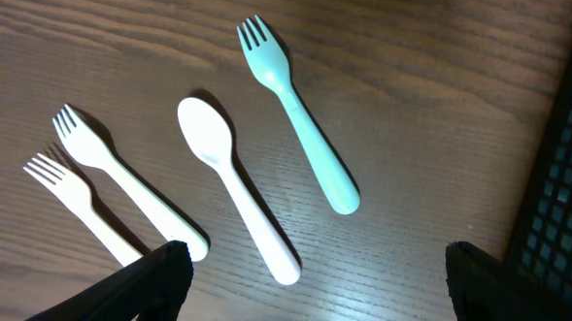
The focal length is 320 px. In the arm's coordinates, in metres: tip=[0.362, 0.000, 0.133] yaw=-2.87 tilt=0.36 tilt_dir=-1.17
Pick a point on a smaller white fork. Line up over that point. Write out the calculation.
Smaller white fork: pixel (59, 179)
Where the gripper would land: (321, 175)
Offset right in the image ≈ -0.207 m
Offset up in the image ≈ -0.010 m
Image right, in the arm's axes = (cos(yaw), sin(yaw)) = (cos(-2.87), sin(-2.87)) = (-0.963, -0.268)
Image up, in the arm's axes = (-sin(yaw), cos(yaw)) = (0.268, -0.963)
Move = offset right × image right + offset up × image up = -0.207 × (-0.963, -0.268) + (-0.010) × (0.268, -0.963) = (0.197, 0.065) m
New position = tip + move = (0.362, 0.000) + (0.197, 0.065) = (0.559, 0.065) m
Length of the move = √(0.197² + 0.065²) = 0.207 m
Lined up before the move (within 0.02 m)? 0.207 ≥ 0.02, so no
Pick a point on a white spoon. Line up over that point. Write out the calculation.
White spoon: pixel (204, 125)
Where the gripper would land: (321, 175)
Offset right in the image ≈ -0.086 m
Offset up in the image ≈ 0.035 m
Image right, in the arm's axes = (cos(yaw), sin(yaw)) = (cos(-2.87), sin(-2.87)) = (-0.963, -0.268)
Image up, in the arm's axes = (-sin(yaw), cos(yaw)) = (0.268, -0.963)
Move = offset right × image right + offset up × image up = -0.086 × (-0.963, -0.268) + 0.035 × (0.268, -0.963) = (0.092, -0.011) m
New position = tip + move = (0.362, 0.000) + (0.092, -0.011) = (0.454, -0.011) m
Length of the move = √(0.092² + (-0.011)²) = 0.093 m
Lined up before the move (within 0.02 m)? 0.093 ≥ 0.02, so no
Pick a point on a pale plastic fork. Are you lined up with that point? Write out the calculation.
Pale plastic fork: pixel (264, 53)
Where the gripper would land: (321, 175)
Offset right in the image ≈ -0.040 m
Offset up in the image ≈ 0.086 m
Image right, in the arm's axes = (cos(yaw), sin(yaw)) = (cos(-2.87), sin(-2.87)) = (-0.963, -0.268)
Image up, in the arm's axes = (-sin(yaw), cos(yaw)) = (0.268, -0.963)
Move = offset right × image right + offset up × image up = -0.040 × (-0.963, -0.268) + 0.086 × (0.268, -0.963) = (0.062, -0.072) m
New position = tip + move = (0.362, 0.000) + (0.062, -0.072) = (0.424, -0.072) m
Length of the move = √(0.062² + (-0.072)²) = 0.095 m
Lined up (within 0.02 m)? 0.095 ≥ 0.02, so no
